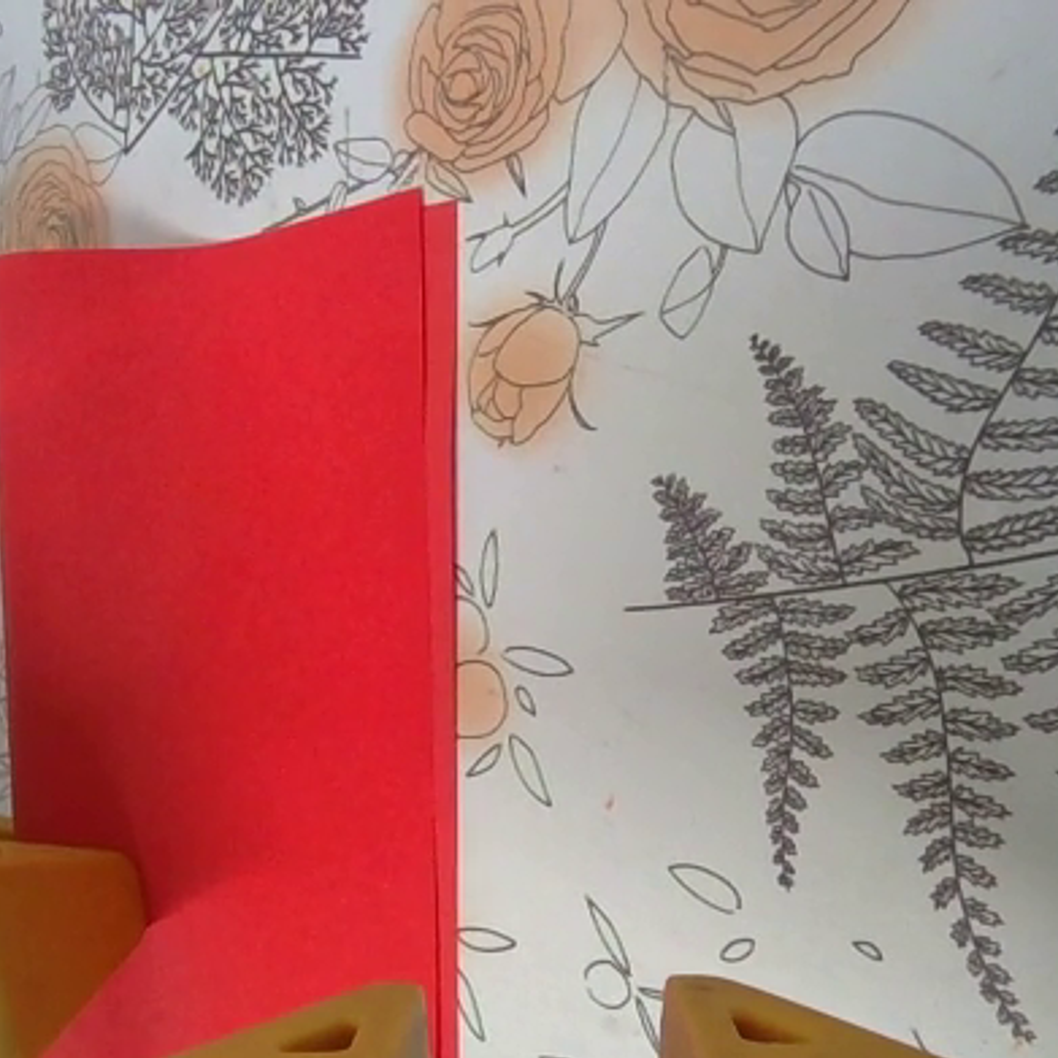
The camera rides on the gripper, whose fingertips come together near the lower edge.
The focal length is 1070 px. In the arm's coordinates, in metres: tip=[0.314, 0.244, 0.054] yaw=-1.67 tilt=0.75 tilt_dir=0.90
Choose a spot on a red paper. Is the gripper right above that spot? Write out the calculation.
Red paper: at (225, 418)
Going straight down, the gripper lands at: (753, 916)
Offset right in the picture: about -0.085 m
Offset up in the picture: about 0.064 m
Picture right, in the arm's axes = (cos(yaw), sin(yaw)) = (cos(-1.67), sin(-1.67)) = (-0.099, -0.995)
Picture up, in the arm's axes = (-sin(yaw), cos(yaw)) = (0.995, -0.099)
Move = offset right * picture right + offset up * picture up = -0.085 * (-0.099, -0.995) + 0.064 * (0.995, -0.099) = (0.072, 0.078) m
Target = tip + move = (0.314, 0.244) + (0.072, 0.078) = (0.386, 0.322) m
Distance to move = sqrt(0.072^2 + 0.078^2) = 0.106 m
Lined up (within 0.02 m)? 0.106 >= 0.02, so no
